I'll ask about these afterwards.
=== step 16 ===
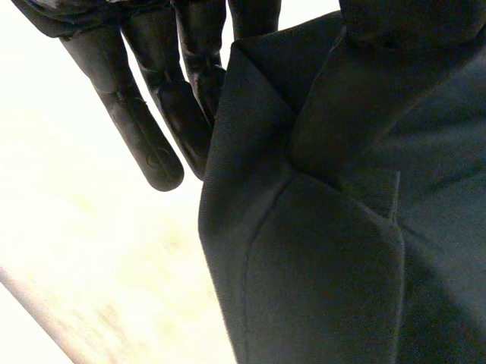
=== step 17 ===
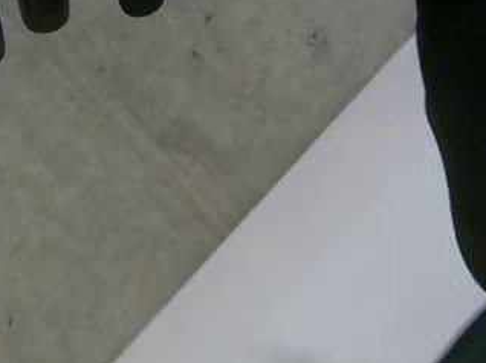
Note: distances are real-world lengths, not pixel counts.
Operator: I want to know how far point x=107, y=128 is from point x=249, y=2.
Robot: 19.7cm or so.
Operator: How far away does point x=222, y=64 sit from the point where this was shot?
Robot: 61.4cm from the camera.
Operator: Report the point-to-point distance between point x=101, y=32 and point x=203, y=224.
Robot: ~20.9cm
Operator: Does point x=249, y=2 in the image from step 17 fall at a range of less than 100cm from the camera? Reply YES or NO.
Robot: YES
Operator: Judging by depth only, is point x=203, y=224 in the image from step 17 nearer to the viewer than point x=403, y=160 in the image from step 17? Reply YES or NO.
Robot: NO
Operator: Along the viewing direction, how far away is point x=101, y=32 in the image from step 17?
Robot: Point x=101, y=32 in the image from step 17 sits about 56.4cm away.
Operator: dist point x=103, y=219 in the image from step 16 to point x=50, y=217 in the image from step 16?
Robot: About 11.2cm, straight-line.
